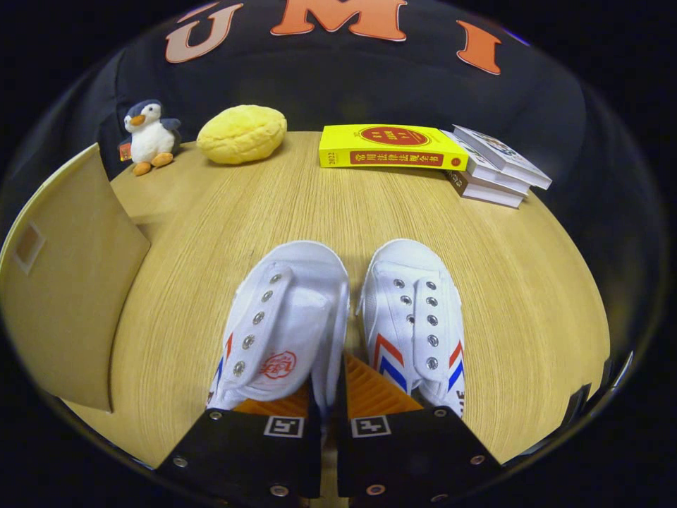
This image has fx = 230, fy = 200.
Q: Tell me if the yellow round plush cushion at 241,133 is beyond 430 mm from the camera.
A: no
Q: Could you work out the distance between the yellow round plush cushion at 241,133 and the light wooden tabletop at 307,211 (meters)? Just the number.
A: 0.201
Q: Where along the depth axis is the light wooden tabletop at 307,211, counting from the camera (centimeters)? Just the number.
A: 28.7
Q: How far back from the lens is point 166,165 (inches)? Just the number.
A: 15.0
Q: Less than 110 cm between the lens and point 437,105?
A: yes
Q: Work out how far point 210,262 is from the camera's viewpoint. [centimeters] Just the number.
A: 22.2
